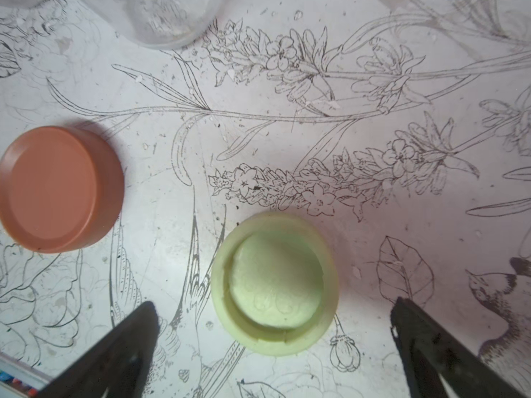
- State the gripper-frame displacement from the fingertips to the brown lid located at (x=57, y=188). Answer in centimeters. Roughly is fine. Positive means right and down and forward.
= [-15, -1, 8]
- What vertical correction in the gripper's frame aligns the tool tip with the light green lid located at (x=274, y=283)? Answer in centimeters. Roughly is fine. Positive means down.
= 4
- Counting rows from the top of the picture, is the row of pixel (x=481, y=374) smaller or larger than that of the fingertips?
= Larger.
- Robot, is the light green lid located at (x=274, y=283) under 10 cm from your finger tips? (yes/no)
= Yes.
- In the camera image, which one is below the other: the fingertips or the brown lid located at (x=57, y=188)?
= The fingertips.
